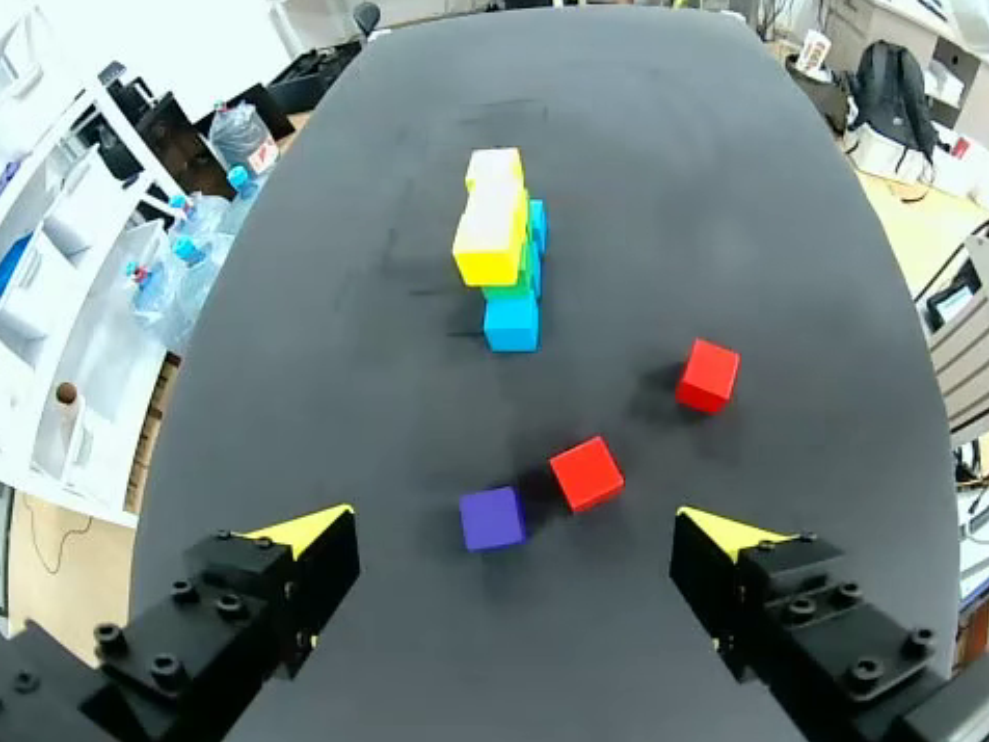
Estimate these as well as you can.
If the arm carries something sideways from the red cube seen at (711, 366) to the blue cube seen at (508, 314), which direction does it move across the picture, right or left?
left
Suppose the robot wants the red cube seen at (711, 366) to leave its view as fast as possible. Should it rotate the camera right or left?
left
